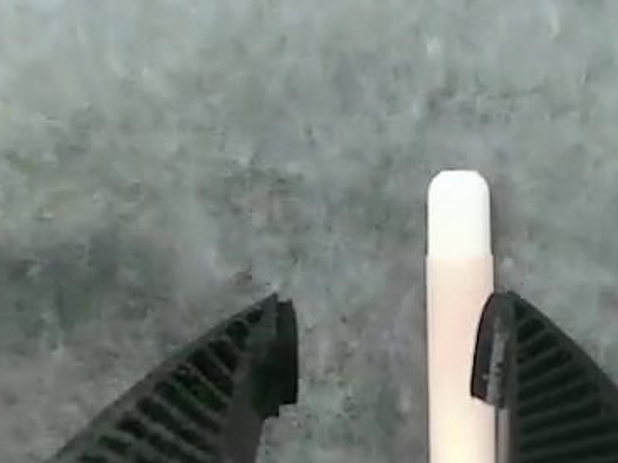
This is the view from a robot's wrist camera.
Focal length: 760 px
Prompt: For the log: distance between the spot at (x=261, y=131) and the slim pen located at (x=459, y=334), in inches? Answer in JSON.
Response: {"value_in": 2.1}

Prompt: The slim pen located at (x=459, y=334) or the spot at (x=563, y=435): which one is farther away from the camera? Answer in JSON.
Response: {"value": "slim pen located at (x=459, y=334)"}

Prompt: What's the camera depth reading for the spot at (x=120, y=145), in inches? Answer in JSON.
Response: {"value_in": 6.0}

Prompt: Let me know how far beyond the spot at (x=479, y=371) the spot at (x=26, y=430) sits along the viewing direction. I need it in inches. Answer in JSON.
Response: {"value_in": 1.7}

Prompt: depth of the spot at (x=193, y=46)
I need it in inches. Answer in JSON.
Response: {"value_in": 5.8}

Prompt: Kindly provide the distance between the spot at (x=26, y=430) and the spot at (x=563, y=435). I need it in inches. Answer in JSON.
Response: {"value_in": 4.4}

